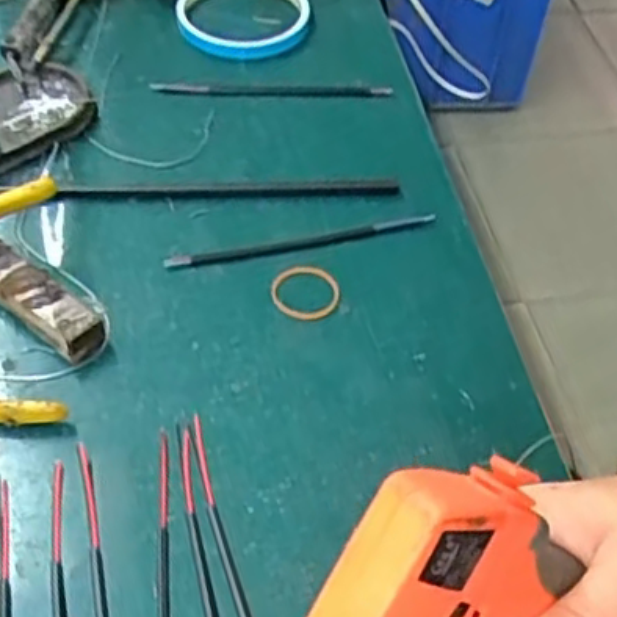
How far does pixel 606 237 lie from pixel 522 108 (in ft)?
0.941

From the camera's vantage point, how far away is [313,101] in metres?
0.559

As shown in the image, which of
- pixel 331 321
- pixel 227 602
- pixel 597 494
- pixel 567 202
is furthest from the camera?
pixel 567 202

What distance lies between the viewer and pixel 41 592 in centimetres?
34.6

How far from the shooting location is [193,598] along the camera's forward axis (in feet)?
1.137

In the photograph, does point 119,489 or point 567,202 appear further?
point 567,202

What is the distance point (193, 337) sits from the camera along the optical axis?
43.4 cm

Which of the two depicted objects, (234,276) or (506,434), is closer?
(506,434)

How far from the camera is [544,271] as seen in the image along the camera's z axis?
1629mm

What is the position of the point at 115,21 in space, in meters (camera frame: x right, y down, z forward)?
(-0.120, -0.175, 0.595)

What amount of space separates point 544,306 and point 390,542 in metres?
1.269

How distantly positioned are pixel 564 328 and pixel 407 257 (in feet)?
3.247

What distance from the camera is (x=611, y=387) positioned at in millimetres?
1339

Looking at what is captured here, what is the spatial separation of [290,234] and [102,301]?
4.09 inches

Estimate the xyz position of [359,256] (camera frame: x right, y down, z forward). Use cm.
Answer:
(2.7, -2.6, 47.7)

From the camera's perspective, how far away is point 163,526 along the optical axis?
0.368 meters

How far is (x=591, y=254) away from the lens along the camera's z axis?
5.447 ft

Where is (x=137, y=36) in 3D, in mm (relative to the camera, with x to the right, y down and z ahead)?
(-105, -163, 585)

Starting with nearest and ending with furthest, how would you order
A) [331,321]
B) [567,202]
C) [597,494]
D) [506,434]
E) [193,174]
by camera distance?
[597,494]
[506,434]
[331,321]
[193,174]
[567,202]

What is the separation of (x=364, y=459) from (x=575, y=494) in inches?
5.04

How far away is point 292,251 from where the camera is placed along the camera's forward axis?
47.4 cm

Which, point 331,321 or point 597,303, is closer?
point 331,321
